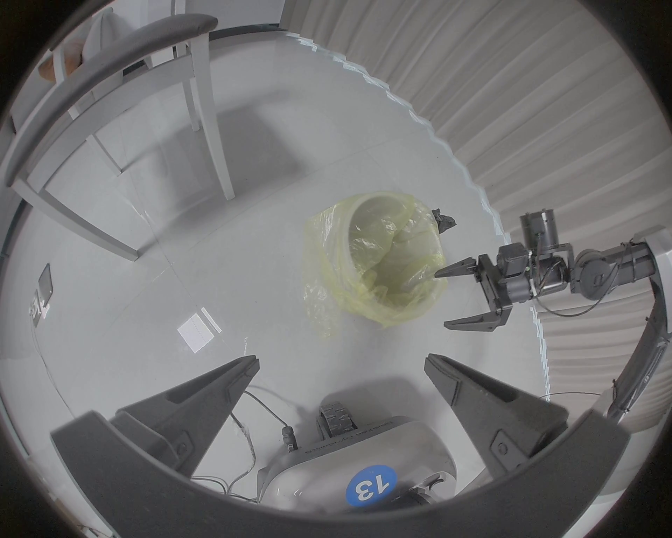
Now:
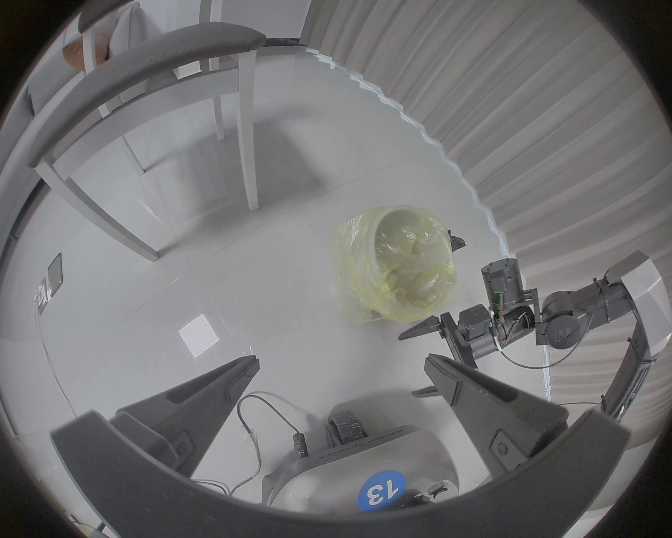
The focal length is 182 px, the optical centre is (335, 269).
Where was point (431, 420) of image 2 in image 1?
[425, 408]
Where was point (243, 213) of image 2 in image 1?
[220, 203]
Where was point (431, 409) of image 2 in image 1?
[426, 395]
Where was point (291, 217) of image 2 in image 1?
[269, 204]
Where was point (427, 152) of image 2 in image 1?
[415, 131]
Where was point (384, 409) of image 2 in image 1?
[377, 397]
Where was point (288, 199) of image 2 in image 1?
[266, 186]
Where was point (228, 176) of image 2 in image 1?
[204, 167]
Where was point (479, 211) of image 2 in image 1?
[471, 191]
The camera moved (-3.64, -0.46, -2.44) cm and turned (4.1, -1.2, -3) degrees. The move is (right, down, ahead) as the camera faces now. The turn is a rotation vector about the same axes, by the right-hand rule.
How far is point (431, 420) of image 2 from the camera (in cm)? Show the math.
In image 1: (425, 408)
Lens distortion: too large to triangulate
Depth by eye ≈ 51.3 cm
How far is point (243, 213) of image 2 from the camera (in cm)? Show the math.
In image 1: (220, 203)
Lens distortion: too large to triangulate
Depth by eye ≈ 49.5 cm
